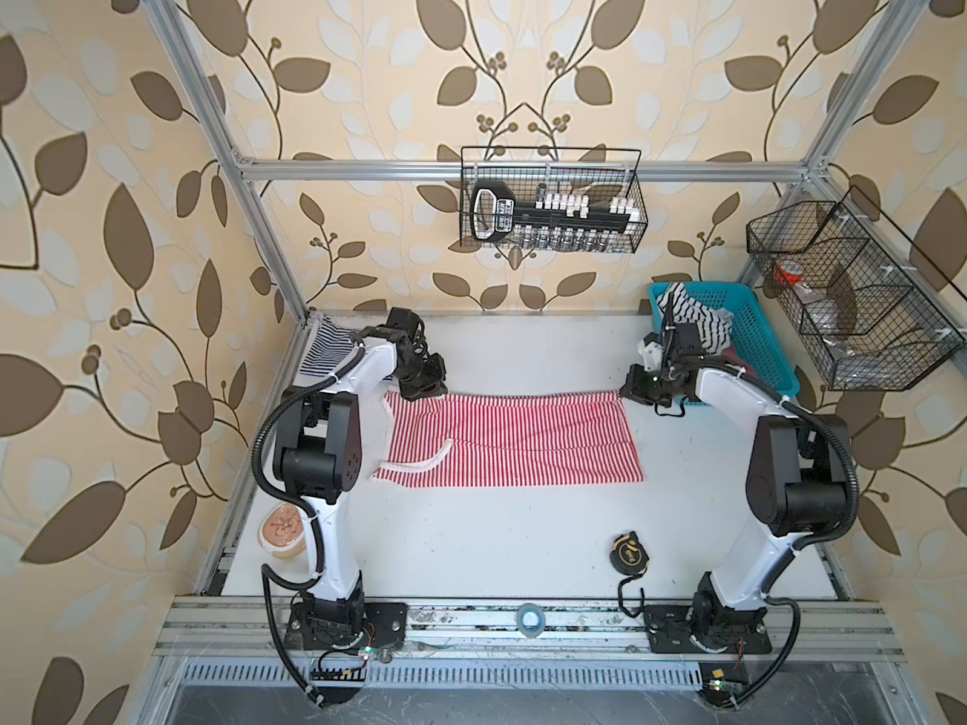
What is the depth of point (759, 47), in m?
0.784
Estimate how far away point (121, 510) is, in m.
0.672
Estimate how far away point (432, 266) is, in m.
1.151
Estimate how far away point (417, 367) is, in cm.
85.3
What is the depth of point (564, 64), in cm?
80.0
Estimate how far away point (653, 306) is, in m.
1.118
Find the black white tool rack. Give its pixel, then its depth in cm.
(549, 220), 85.1 cm
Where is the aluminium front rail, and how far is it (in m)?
(192, 629), 0.765 m
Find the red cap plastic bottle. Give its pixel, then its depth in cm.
(817, 303), 71.5 cm
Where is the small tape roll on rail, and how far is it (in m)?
(531, 620), 0.766 m
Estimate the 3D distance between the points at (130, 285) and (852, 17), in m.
1.255
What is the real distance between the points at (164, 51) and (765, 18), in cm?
101.6
